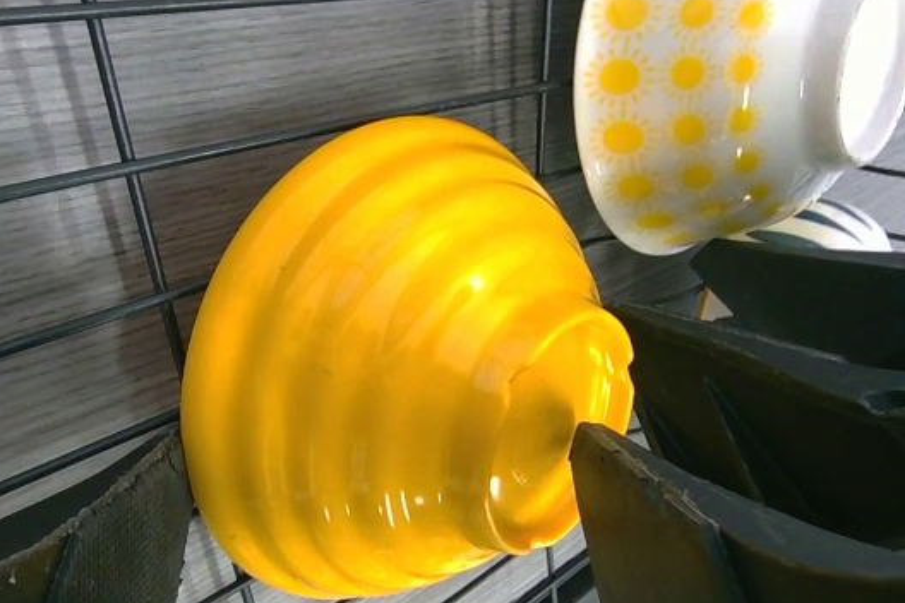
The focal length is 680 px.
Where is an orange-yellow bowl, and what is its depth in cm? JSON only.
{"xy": [376, 348], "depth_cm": 12.5}
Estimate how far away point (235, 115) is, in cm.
15.6
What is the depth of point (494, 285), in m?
0.13
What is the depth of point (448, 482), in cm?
13.2
